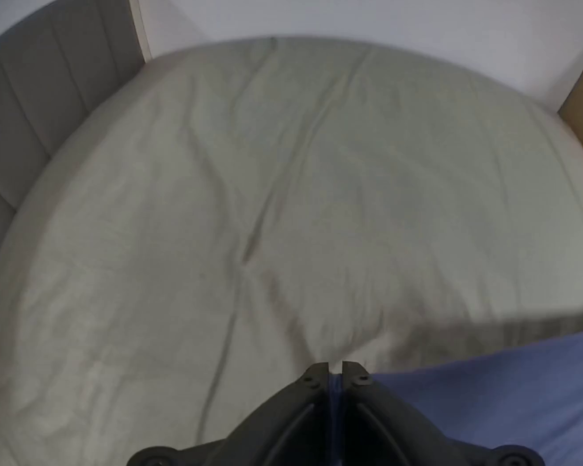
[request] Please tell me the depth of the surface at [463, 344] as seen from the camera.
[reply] ~162 millimeters
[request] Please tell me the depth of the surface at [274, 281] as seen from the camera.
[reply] ~205 millimeters
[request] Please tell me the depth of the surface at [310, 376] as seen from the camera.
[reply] ~90 millimeters
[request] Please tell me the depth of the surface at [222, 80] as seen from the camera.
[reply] ~431 millimeters
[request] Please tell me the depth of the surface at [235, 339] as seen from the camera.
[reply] ~182 millimeters
